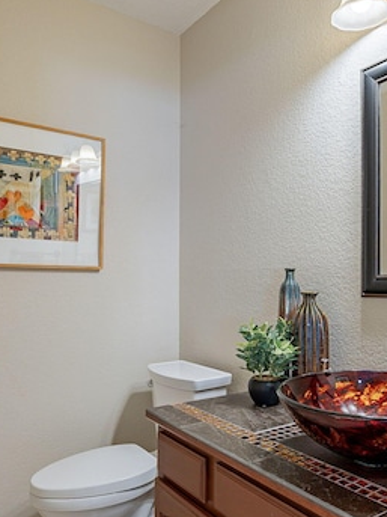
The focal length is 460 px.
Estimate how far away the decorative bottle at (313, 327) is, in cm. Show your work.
Opposite edges: (308, 291), (312, 373)
True span ~ 27.4 cm
Span in the image = sqrt((312 - 308)**2 + (373 - 291)**2) = 82 px
Distance = focal length * true span / span in the image = 460 * 27.4 / 82 = 153.7 cm
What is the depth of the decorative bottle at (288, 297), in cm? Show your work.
Opposite edges: (291, 268), (289, 320)
True span ~ 18.9 cm
Span in the image = sqrt((291 - 289)**2 + (320 - 268)**2) = 52 px
Distance = focal length * true span / span in the image = 460 * 18.9 / 52 = 167.2 cm
